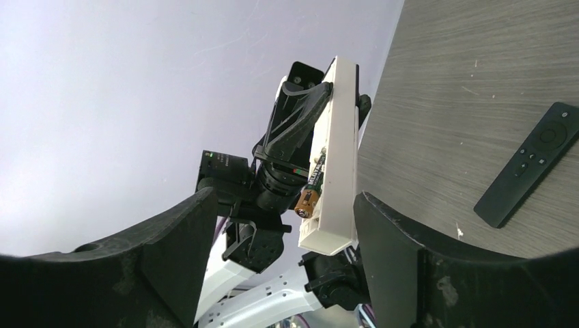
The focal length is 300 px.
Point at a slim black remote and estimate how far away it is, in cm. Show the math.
Pixel: (529, 164)
Edge pixels: (516, 152), (544, 174)
Size in the image = sqrt((544 - 516)**2 + (174 - 152)**2) = 36 px
Physical size ~ 3.7 cm
Depth = focal length * physical size / size in the image = 300 * 3.7 / 36 = 30.8 cm
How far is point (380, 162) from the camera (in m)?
0.599
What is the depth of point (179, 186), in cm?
67.8
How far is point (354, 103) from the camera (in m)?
0.207
